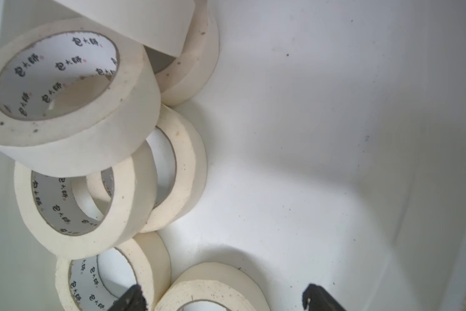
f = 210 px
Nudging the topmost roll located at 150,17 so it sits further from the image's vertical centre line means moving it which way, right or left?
left
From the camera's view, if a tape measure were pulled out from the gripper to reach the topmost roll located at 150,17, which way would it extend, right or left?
left
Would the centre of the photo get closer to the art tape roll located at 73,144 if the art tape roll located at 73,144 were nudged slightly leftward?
no
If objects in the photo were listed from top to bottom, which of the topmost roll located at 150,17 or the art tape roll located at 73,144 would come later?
the art tape roll
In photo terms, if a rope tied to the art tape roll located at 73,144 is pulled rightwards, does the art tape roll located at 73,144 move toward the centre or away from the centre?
toward the centre
